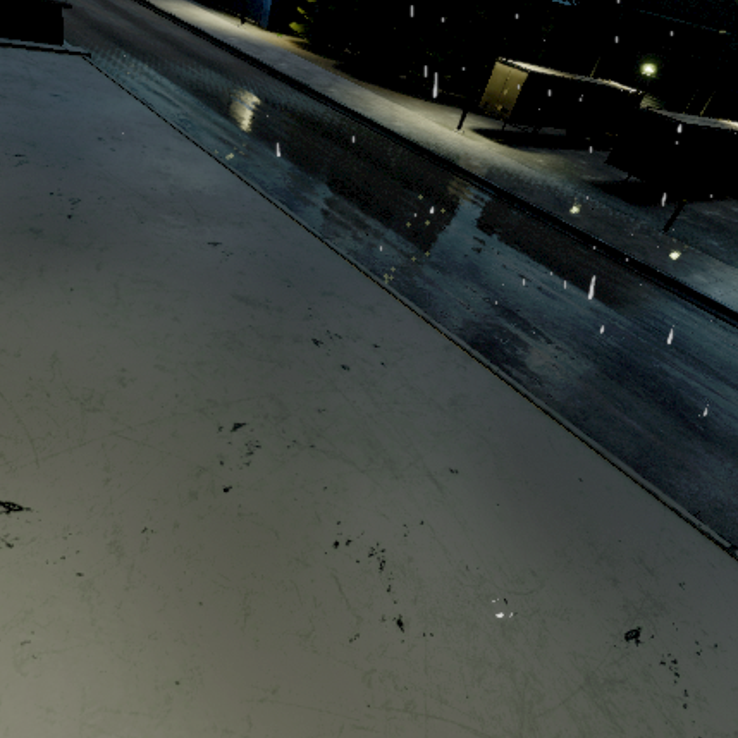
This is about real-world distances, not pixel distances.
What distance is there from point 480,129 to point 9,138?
112 ft

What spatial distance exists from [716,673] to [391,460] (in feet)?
3.68

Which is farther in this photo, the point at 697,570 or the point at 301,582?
the point at 697,570

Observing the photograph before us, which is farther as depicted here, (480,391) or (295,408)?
(480,391)

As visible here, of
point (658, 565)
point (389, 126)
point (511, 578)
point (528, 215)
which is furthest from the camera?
point (389, 126)

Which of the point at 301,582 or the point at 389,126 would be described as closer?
the point at 301,582

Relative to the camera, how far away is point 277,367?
2.22m

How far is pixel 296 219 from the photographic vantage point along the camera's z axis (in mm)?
3528

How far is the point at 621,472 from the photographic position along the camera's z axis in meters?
2.38

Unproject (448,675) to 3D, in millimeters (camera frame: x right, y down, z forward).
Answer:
(197, 785, 1406)

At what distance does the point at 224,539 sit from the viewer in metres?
1.50

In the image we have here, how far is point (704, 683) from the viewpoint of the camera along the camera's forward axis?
1.66 m

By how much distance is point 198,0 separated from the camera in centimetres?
4902

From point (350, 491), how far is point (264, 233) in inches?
76.7

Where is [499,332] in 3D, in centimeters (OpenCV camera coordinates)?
(294, -80, 1325)

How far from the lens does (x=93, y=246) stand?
254 cm

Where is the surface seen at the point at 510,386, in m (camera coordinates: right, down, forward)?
(0.64, 0.09, 2.67)

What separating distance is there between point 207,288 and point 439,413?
4.00 ft

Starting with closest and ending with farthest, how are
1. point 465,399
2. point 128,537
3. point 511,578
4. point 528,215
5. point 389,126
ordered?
1. point 128,537
2. point 511,578
3. point 465,399
4. point 528,215
5. point 389,126

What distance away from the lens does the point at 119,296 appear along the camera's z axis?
89.6 inches

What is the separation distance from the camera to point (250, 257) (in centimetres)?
294

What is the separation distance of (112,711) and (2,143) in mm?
3415

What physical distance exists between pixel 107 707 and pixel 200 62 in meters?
33.1
